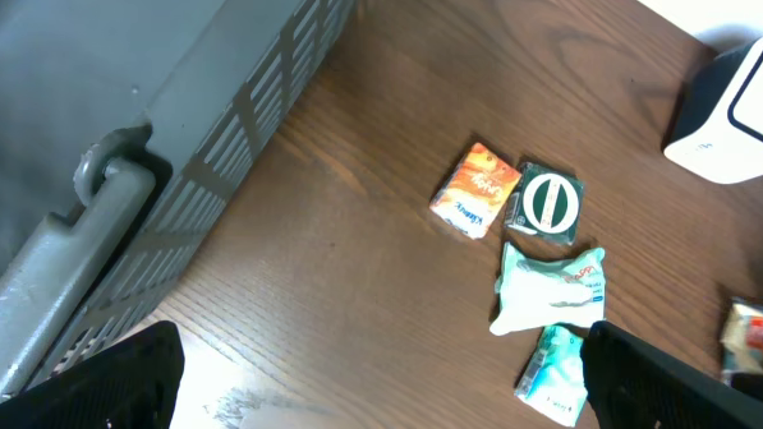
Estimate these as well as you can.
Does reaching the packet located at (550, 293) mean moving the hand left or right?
To grasp the packet located at (550, 293), the jaws have to slide right.

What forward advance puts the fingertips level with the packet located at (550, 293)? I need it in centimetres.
Along the tool axis, the packet located at (550, 293) sits beyond the tool tip by 22.2 centimetres.

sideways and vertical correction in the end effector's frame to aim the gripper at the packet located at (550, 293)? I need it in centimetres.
To center the packet located at (550, 293) on the tool axis, the gripper moves 15.1 centimetres right and 16.3 centimetres down.

